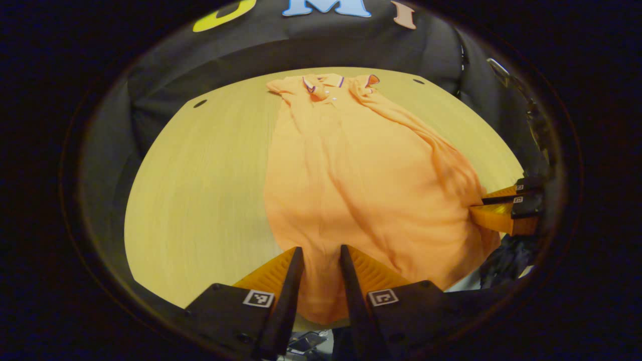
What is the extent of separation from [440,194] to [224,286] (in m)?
0.243

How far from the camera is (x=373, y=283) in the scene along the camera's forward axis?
8.0 cm

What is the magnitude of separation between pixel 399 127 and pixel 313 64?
0.564 m

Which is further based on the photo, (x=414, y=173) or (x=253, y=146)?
(x=253, y=146)

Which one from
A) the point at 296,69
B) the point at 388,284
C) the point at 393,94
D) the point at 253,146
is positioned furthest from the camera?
the point at 296,69

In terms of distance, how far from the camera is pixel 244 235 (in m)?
0.154

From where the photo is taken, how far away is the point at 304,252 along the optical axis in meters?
0.143

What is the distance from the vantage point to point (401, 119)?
24.5cm

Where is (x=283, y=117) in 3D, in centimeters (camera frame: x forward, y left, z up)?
(26.7, 6.9, 14.0)

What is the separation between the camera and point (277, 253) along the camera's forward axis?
0.144 metres

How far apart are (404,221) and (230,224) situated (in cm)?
19.6

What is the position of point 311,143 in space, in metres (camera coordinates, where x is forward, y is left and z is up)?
(0.221, 0.012, 0.067)

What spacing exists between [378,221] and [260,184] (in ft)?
0.482

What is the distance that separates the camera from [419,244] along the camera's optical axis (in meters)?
0.137

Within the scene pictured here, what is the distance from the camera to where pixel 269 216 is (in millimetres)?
166

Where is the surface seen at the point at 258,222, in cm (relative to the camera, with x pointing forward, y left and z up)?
(16.3, 6.9, -4.7)

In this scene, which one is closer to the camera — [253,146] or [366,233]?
[366,233]

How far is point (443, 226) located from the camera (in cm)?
14.4

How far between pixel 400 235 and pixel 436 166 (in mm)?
132

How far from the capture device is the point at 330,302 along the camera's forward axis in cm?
11.3

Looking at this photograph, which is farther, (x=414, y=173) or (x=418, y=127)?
(x=418, y=127)

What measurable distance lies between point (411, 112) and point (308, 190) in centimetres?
31.1

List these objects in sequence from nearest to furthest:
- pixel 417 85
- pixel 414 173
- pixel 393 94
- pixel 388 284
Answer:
pixel 388 284 < pixel 414 173 < pixel 393 94 < pixel 417 85
